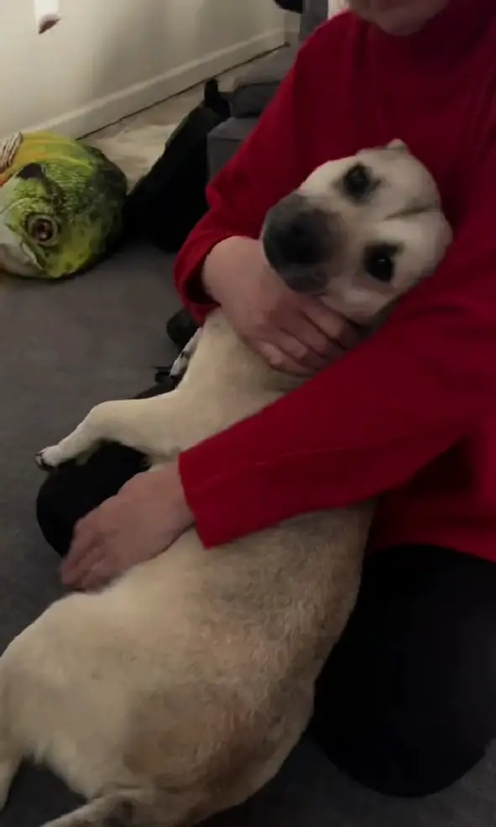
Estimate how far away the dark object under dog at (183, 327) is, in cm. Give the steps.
Edges: (170, 317), (188, 341)
Physical span ~ 7.7 cm
Span in pixels = sqrt((188 - 170)**2 + (341 - 317)**2) = 30 px
Focal length ~ 880 px
Depth = focal length * physical span / span in pixels = 880 * 7.7 / 30 = 225.9 cm
